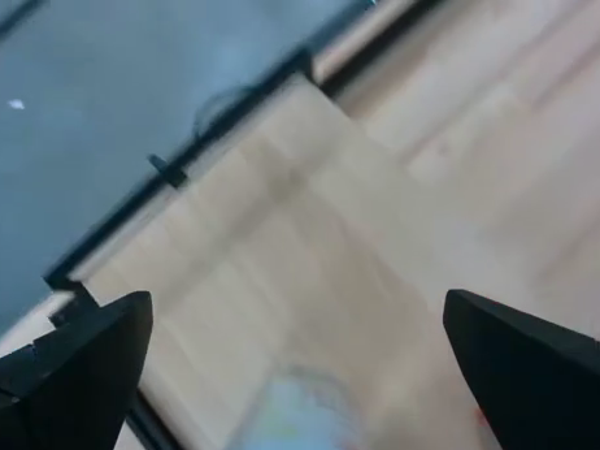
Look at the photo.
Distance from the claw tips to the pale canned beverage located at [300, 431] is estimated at 3 cm.
